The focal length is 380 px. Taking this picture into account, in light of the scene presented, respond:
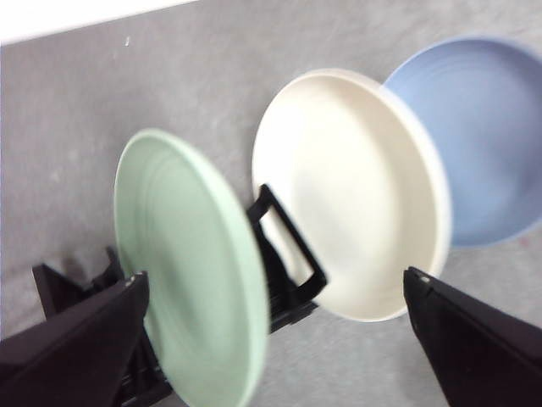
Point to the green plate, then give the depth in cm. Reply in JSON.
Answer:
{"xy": [190, 270], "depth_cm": 28.1}

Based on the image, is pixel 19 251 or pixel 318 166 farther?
pixel 19 251

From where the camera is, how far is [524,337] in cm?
8.6

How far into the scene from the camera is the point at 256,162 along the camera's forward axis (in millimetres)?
364

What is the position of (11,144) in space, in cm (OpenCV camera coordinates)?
(-29.2, -6.5, 42.4)

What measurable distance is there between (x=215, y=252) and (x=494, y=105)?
28.2cm

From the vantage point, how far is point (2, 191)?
1.302 ft

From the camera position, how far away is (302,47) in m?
0.557

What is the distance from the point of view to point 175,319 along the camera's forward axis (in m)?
0.312

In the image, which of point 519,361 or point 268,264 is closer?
point 519,361

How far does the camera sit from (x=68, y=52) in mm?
498

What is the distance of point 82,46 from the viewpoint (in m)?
0.507

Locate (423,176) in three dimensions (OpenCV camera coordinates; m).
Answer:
(0.087, -0.016, 0.231)

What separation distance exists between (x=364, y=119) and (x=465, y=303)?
0.622 ft

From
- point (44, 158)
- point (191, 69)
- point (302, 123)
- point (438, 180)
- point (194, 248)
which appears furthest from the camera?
point (191, 69)

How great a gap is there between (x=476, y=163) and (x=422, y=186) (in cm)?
15.8

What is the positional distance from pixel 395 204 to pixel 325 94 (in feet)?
0.332

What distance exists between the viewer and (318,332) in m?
0.363
